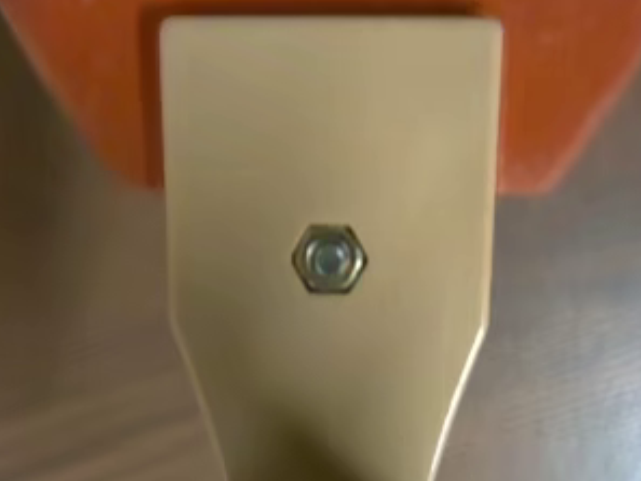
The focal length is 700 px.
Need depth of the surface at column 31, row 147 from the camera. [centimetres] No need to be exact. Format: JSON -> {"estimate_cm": 21}
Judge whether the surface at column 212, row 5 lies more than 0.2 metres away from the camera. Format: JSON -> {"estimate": false}
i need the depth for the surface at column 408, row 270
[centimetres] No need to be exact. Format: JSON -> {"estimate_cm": 7}
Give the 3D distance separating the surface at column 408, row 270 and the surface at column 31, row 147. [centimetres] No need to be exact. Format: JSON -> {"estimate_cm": 17}
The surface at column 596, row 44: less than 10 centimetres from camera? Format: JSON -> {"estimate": true}
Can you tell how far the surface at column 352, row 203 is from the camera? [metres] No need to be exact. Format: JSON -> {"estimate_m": 0.07}
